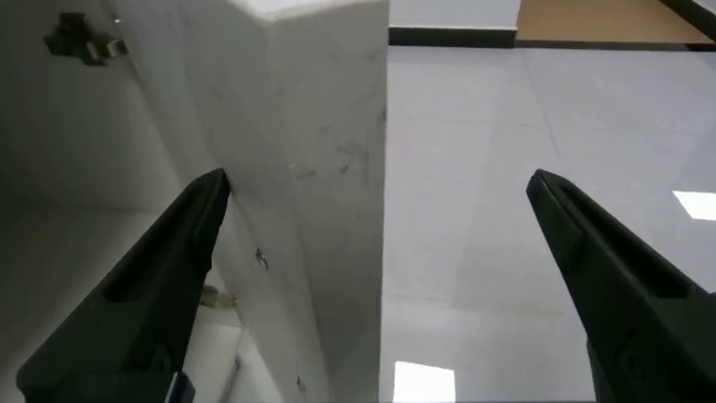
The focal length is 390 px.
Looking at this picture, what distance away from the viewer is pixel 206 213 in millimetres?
102

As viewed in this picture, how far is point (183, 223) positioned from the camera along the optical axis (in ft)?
0.329

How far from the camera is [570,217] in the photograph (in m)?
0.101

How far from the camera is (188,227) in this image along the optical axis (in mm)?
100
